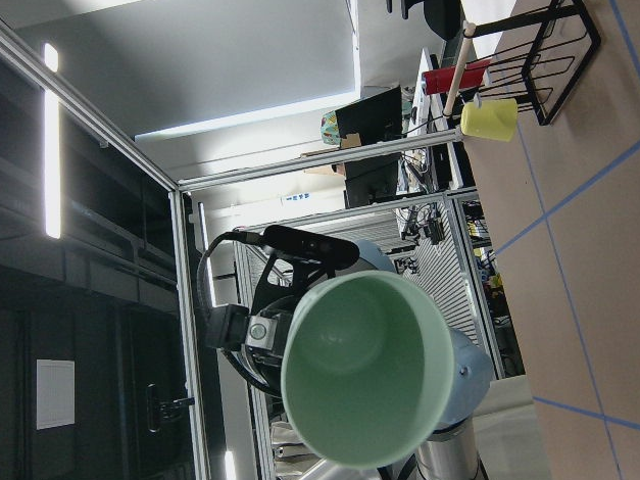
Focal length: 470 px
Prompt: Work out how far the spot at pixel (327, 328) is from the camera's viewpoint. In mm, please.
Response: Roughly 253 millimeters from the viewpoint.

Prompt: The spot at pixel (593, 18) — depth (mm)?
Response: About 683 millimeters from the camera.

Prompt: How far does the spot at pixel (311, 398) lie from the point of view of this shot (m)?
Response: Approximately 0.223 meters.

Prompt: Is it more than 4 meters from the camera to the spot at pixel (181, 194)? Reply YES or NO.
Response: NO

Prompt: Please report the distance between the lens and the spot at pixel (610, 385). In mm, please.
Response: 847 millimeters, roughly.

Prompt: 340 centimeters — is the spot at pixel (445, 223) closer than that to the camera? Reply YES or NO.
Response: YES

